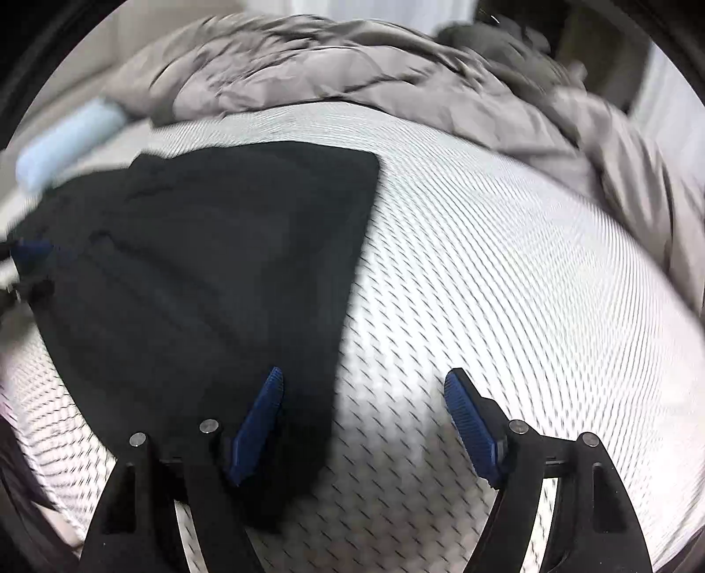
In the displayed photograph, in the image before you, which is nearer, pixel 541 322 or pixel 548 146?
pixel 541 322

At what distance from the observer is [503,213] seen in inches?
9.65

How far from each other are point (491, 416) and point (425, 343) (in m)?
0.07

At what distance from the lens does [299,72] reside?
0.42 m

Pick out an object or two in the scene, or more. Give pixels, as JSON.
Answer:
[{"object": "mattress", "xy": [507, 273]}]

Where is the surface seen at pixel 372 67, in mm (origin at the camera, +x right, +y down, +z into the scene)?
(31, -495, 418)

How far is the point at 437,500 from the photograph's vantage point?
0.320ft

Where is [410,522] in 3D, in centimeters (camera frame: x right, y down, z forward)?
(2.4, 10.2, 9.0)

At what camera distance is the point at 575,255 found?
0.22m

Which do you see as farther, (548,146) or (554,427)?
(548,146)

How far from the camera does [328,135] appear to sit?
13.21 inches

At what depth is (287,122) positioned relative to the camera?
0.37 meters

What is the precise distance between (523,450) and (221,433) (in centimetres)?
9.1

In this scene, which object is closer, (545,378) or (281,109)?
(545,378)

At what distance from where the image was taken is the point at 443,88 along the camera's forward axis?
0.40m

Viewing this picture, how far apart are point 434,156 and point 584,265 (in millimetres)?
231

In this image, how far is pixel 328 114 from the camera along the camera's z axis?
0.40 meters

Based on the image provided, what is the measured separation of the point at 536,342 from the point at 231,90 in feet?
2.23
